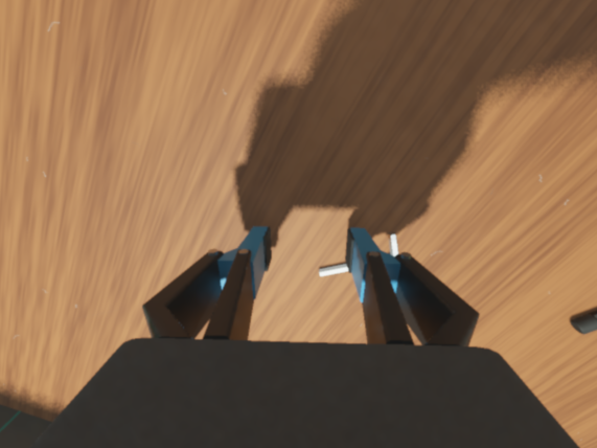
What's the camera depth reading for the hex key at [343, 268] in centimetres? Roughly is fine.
17
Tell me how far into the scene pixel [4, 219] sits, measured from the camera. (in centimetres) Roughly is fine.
18
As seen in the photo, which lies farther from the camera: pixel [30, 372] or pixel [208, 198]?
pixel [30, 372]
